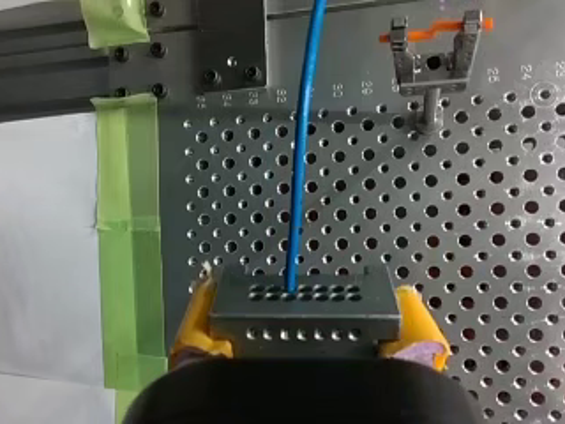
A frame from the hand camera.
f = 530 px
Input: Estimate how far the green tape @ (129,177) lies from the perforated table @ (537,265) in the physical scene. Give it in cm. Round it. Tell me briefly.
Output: Approximately 29 cm.
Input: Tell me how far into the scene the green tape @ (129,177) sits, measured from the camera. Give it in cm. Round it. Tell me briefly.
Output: 40 cm.
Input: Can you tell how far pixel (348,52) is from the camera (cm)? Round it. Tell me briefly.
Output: 36 cm, roughly.
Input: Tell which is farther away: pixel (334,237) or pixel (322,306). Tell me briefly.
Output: My answer is pixel (334,237).
